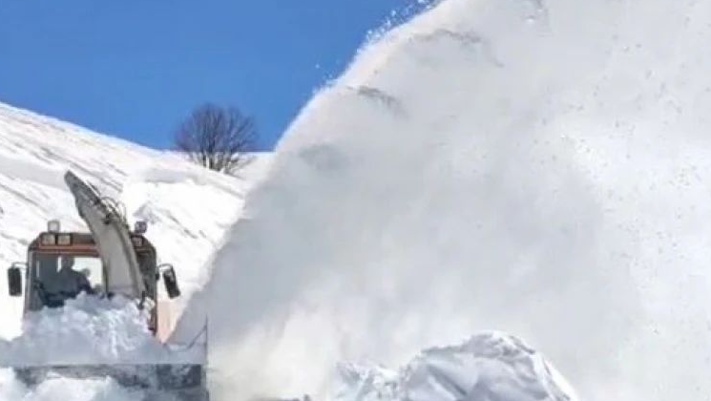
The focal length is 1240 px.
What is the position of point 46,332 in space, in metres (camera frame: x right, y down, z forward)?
(-2.19, 0.93, 8.66)

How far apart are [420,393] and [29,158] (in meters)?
22.0

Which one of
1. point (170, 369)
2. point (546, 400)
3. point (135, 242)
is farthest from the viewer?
point (135, 242)

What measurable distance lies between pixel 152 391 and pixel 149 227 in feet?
55.3

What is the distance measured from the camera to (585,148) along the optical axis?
31.3 ft

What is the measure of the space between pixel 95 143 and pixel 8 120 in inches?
167

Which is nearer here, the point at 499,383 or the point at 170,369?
the point at 499,383

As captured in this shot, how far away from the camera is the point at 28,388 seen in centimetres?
815

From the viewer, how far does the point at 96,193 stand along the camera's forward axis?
33.5 ft

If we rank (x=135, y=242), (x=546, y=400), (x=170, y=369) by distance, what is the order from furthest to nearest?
1. (x=135, y=242)
2. (x=170, y=369)
3. (x=546, y=400)

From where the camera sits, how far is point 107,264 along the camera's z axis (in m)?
9.92

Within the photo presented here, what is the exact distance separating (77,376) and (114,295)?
1.44 metres

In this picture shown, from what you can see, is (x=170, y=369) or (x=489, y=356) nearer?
(x=489, y=356)

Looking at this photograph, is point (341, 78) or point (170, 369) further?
point (341, 78)

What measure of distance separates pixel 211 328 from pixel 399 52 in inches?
111

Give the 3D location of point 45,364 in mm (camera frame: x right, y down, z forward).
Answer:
(-2117, 1117, 8354)

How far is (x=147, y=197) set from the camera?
2815 centimetres

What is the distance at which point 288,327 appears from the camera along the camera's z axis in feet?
31.7

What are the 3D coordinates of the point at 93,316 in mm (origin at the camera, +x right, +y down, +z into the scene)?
(-1895, 836, 8855)

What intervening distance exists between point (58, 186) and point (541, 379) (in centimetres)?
2021

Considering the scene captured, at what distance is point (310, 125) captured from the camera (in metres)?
10.7

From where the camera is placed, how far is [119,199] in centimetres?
2738

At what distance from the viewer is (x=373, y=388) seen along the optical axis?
655cm
